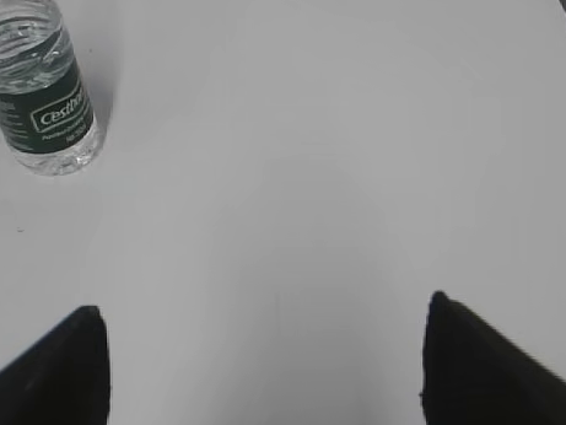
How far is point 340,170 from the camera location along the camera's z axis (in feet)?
1.397

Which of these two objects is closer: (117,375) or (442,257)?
(117,375)

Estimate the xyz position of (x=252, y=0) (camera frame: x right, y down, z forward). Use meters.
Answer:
(-0.027, -0.187, 0.534)

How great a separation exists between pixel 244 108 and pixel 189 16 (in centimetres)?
12.0

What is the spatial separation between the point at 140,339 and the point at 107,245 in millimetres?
70

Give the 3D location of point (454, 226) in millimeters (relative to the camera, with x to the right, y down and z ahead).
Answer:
(113, 9, 401)

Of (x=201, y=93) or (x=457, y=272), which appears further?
(x=201, y=93)

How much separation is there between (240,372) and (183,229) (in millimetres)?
104

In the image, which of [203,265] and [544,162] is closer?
[203,265]

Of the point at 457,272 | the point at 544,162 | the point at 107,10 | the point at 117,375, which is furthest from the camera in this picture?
the point at 107,10

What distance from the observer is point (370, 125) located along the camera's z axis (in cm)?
45.1

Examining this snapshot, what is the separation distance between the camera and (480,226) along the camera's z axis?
1.317 ft

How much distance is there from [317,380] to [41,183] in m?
0.228

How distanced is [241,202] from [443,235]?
13.6cm

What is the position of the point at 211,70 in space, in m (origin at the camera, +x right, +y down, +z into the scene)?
(-0.057, -0.113, 0.481)

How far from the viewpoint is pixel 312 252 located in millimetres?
385

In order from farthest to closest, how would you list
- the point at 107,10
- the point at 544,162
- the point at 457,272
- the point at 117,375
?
1. the point at 107,10
2. the point at 544,162
3. the point at 457,272
4. the point at 117,375

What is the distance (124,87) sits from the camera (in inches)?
18.34

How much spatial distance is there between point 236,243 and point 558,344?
0.657 feet

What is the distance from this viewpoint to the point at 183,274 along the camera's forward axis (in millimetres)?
372

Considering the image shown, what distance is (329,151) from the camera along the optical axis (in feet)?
1.429

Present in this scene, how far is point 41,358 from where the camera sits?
3.74 inches

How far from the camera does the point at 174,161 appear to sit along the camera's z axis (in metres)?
0.425
